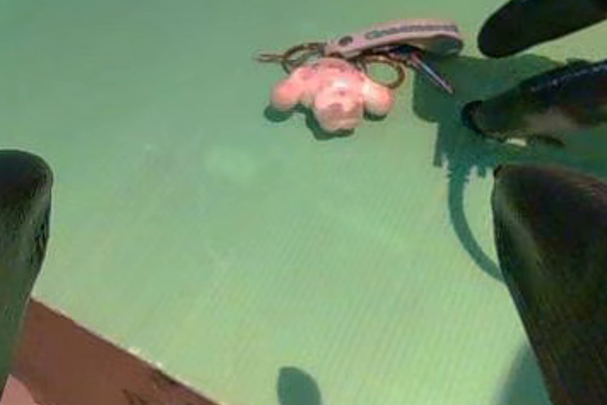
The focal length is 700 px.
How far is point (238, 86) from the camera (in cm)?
34.0
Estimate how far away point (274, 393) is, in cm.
24.2
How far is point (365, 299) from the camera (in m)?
0.26
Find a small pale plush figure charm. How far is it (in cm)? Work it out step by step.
Location: (329, 86)
Opposite edges: (289, 75), (379, 115)
Span in the image = sqrt((379 - 289)^2 + (115 - 75)^2) = 98 px
Real span ≈ 4.5 cm
Depth = focal length * real span / span in the image = 700 * 4.5 / 98 = 32.1 cm
